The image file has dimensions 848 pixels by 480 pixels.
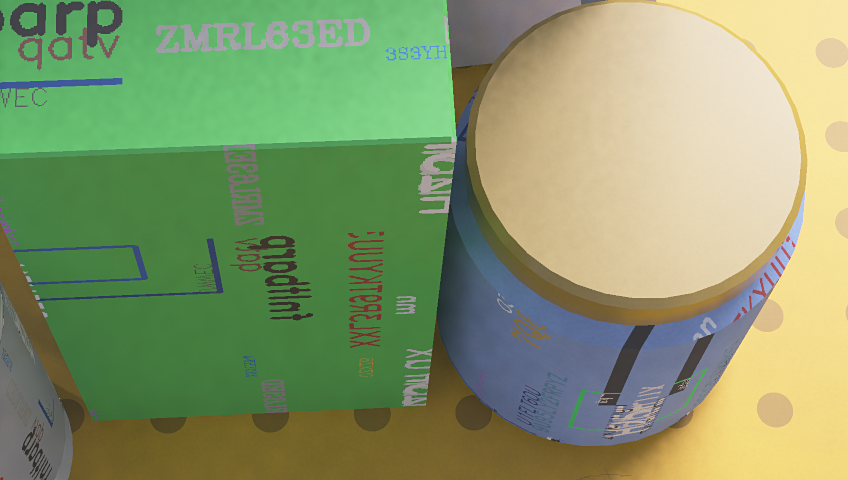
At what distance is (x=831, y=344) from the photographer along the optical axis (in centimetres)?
53.2

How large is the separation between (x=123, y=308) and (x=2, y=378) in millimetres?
33

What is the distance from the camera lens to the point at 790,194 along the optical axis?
42.8 cm

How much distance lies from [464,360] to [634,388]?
59 mm

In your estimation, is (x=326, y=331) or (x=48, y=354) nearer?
(x=326, y=331)

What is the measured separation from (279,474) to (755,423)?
137 mm

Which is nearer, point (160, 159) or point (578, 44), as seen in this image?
point (160, 159)

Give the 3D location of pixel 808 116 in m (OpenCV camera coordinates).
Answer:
(0.118, -0.038, 0.560)

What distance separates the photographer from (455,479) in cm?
51.2

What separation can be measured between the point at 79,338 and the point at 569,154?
129 mm

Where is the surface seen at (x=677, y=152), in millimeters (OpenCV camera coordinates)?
(60, -21, 431)

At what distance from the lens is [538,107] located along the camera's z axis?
1.426 ft

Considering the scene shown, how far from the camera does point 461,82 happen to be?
1.837 ft

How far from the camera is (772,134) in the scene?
434mm

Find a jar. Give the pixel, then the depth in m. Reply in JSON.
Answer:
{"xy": [616, 219], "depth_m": 0.424}

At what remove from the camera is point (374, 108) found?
1.174 ft

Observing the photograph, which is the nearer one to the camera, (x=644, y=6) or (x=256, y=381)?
(x=644, y=6)

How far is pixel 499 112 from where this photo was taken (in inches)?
17.08
